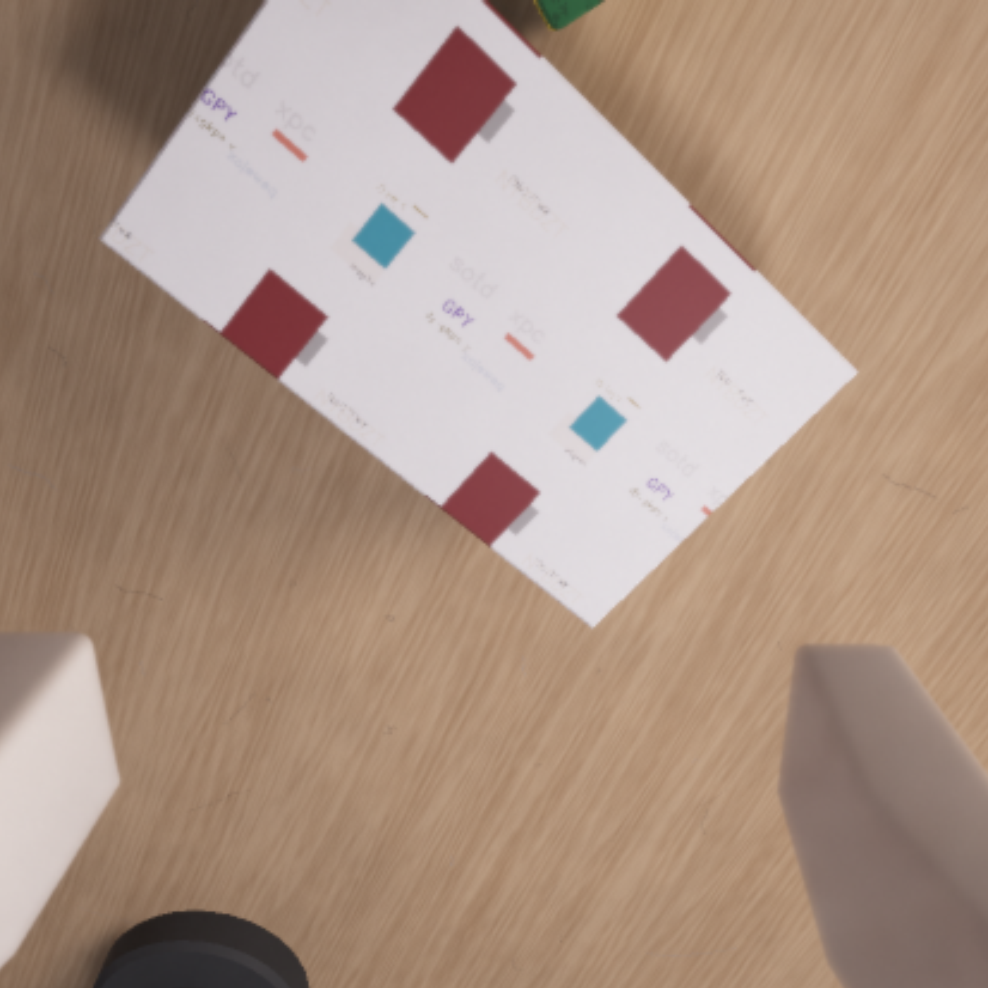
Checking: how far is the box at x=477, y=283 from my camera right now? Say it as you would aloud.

Two hundred forty-seven millimetres

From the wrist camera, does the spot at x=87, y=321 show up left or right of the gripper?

Left

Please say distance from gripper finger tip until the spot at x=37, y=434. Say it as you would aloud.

Three hundred fourteen millimetres

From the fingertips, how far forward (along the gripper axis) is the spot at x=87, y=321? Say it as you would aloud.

Two hundred sixty-one millimetres

